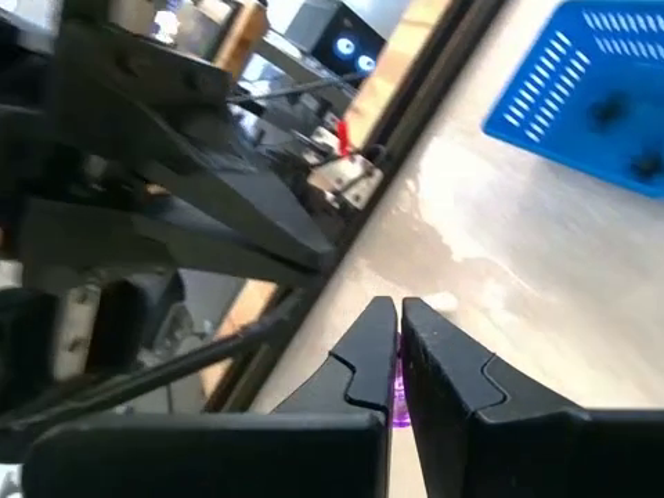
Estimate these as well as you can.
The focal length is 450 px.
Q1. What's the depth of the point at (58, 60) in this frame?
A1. 0.107 metres.

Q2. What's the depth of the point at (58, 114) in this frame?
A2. 0.112 metres.

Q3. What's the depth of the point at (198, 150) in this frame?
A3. 0.120 metres.

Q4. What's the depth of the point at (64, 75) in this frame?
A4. 0.109 metres.

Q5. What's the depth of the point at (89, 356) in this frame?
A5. 0.173 metres.

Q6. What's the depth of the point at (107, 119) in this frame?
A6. 0.114 metres.

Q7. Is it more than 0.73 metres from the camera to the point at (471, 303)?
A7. No.

